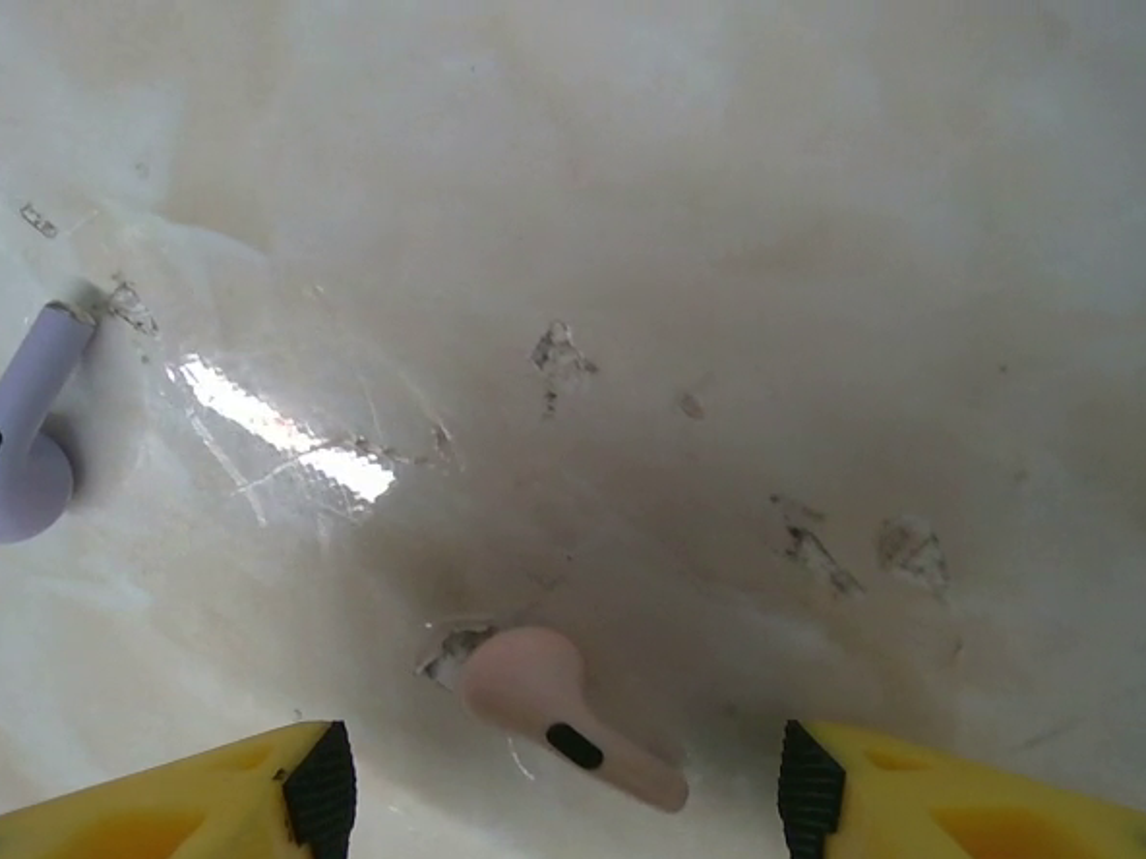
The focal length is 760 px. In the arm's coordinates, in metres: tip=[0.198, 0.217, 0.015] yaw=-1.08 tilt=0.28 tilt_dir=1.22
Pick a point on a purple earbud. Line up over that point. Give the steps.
Purple earbud: at (10, 455)
Where the gripper would land: (568, 760)
Offset right in the picture ≈ -0.069 m
Offset up in the picture ≈ 0.037 m
Picture right, in the arm's axes = (cos(yaw), sin(yaw)) = (cos(-1.08), sin(-1.08)) = (0.471, -0.882)
Picture up, in the arm's axes = (-sin(yaw), cos(yaw)) = (0.882, 0.471)
Move = offset right · picture right + offset up · picture up = -0.069 · (0.471, -0.882) + 0.037 · (0.882, 0.471) = (0.000, 0.078) m
New position = tip + move = (0.198, 0.217) + (0.000, 0.078) = (0.198, 0.295) m
Length of the move = √(0.000² + 0.078²) = 0.078 m
Already lined up (within 0.02 m)? 0.078 ≥ 0.02, so no
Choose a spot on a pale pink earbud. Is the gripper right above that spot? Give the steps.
Pale pink earbud: at (554, 712)
Where the gripper would land: (568, 760)
Offset right in the picture ≈ -0.001 m
Offset up in the picture ≈ 0.009 m
Picture right, in the arm's axes = (cos(yaw), sin(yaw)) = (cos(-1.08), sin(-1.08)) = (0.471, -0.882)
Picture up, in the arm's axes = (-sin(yaw), cos(yaw)) = (0.882, 0.471)
Move = offset right · picture right + offset up · picture up = -0.001 · (0.471, -0.882) + 0.009 · (0.882, 0.471) = (0.007, 0.005) m
New position = tip + move = (0.198, 0.217) + (0.007, 0.005) = (0.205, 0.222) m
Length of the move = √(0.007² + 0.005²) = 0.009 m
Lined up (within 0.02 m)? 0.009 < 0.02, so yes
